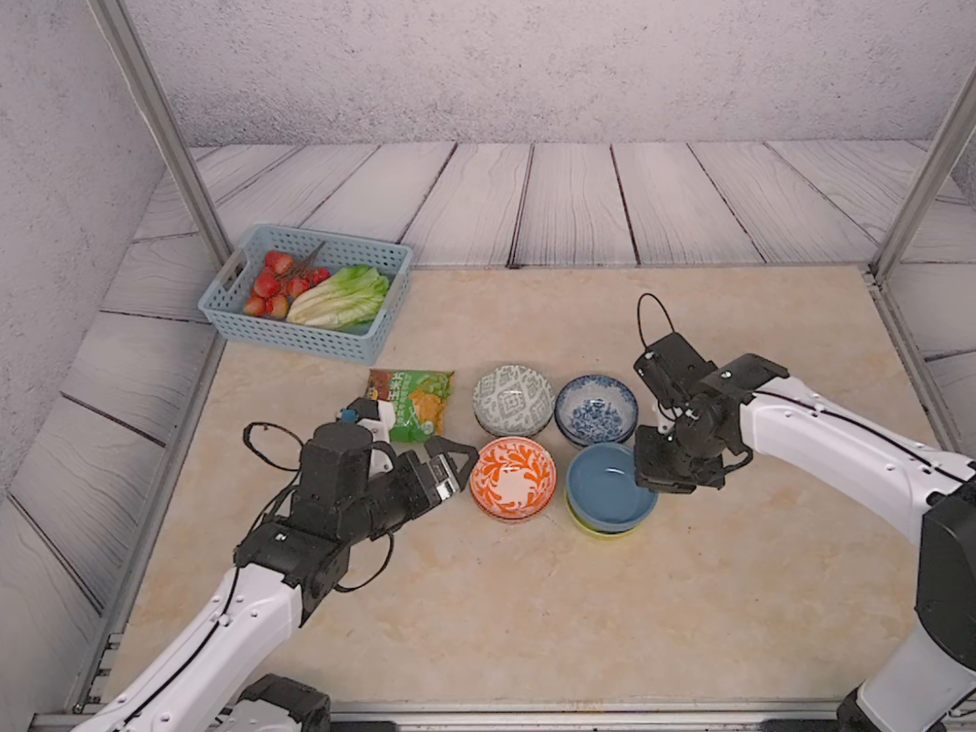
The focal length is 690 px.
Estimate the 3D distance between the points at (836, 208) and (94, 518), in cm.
120.6
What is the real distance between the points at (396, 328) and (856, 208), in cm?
80.8
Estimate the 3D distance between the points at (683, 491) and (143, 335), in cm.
78.3
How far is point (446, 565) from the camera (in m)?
0.892
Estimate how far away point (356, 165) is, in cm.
112.1
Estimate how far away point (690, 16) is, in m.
0.935
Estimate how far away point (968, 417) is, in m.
1.066
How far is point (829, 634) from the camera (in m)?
0.838
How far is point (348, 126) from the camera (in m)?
1.059
